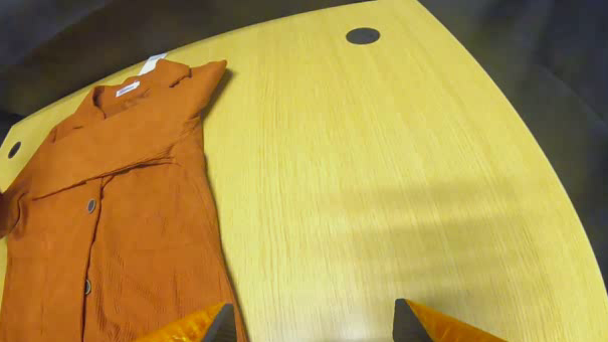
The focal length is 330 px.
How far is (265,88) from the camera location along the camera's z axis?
0.451 meters

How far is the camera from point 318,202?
317mm

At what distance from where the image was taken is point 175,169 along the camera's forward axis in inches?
14.80

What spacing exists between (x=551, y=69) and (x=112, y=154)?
2.827 ft

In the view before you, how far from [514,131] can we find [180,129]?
417mm

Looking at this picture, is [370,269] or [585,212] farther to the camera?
[585,212]

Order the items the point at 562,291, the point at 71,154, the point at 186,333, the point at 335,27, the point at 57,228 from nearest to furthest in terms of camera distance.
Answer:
the point at 186,333 → the point at 562,291 → the point at 57,228 → the point at 71,154 → the point at 335,27

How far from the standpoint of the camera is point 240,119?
42.1cm

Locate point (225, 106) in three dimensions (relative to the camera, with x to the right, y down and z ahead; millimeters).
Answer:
(-113, -106, 447)

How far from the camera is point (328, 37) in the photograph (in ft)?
1.654

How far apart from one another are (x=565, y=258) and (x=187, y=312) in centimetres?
35.9

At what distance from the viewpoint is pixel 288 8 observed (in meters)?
0.559

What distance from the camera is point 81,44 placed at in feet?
1.638

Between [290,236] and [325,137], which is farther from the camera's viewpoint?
[325,137]

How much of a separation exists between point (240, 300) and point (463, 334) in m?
0.217

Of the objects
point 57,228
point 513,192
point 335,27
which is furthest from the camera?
point 335,27

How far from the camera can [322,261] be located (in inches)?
10.97

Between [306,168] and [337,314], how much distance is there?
17.3 centimetres

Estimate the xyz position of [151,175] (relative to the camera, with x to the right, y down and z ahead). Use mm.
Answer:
(-194, 6, 379)

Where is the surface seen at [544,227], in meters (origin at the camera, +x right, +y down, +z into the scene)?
(0.228, 0.060, 0.242)

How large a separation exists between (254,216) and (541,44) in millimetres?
711

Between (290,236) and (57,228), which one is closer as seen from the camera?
(290,236)

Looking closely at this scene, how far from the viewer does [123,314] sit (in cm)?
26.3
